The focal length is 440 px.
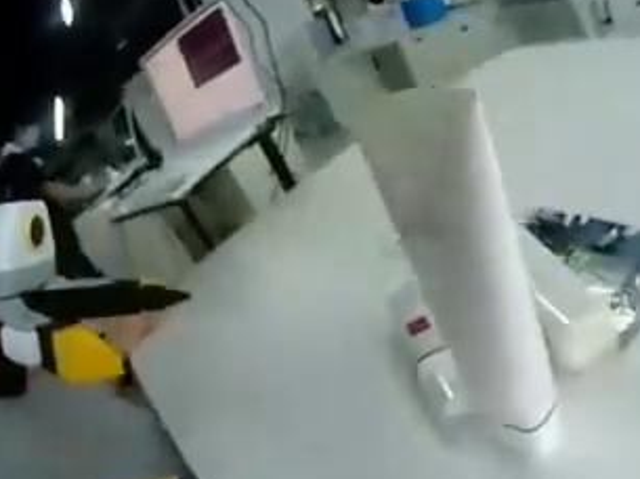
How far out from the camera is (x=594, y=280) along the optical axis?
0.871 ft

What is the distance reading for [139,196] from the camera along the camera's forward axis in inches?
33.40

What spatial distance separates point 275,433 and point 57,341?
0.173 m

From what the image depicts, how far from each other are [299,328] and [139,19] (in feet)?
2.323

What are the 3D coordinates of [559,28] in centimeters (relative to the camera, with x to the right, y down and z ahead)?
(106.0, -105.5, 172.8)

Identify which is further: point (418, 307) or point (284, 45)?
point (284, 45)

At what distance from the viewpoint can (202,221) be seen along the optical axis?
201.0 centimetres

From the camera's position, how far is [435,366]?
9.76 inches

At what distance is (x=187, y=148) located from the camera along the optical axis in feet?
2.952

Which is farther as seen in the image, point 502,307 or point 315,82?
point 315,82

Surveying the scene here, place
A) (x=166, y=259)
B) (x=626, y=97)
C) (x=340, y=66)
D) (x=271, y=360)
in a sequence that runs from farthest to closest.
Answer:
(x=340, y=66)
(x=166, y=259)
(x=626, y=97)
(x=271, y=360)

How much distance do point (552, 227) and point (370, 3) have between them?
19.384 feet

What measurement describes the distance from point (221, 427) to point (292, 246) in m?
0.285

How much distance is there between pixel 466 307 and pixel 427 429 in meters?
0.129

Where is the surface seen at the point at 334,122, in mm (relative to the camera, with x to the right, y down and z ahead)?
(111, -1150, 4308)

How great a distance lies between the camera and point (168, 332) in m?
0.566

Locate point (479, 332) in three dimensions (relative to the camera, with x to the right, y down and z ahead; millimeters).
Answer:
(60, 36, 159)

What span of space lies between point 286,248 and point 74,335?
38.1 cm

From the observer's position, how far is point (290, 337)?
40.9 cm

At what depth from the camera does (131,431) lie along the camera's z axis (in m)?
0.381

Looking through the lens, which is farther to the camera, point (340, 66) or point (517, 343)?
point (340, 66)

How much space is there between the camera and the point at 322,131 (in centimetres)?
445.5

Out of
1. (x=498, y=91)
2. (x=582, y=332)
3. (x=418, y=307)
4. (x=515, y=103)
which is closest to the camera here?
(x=582, y=332)
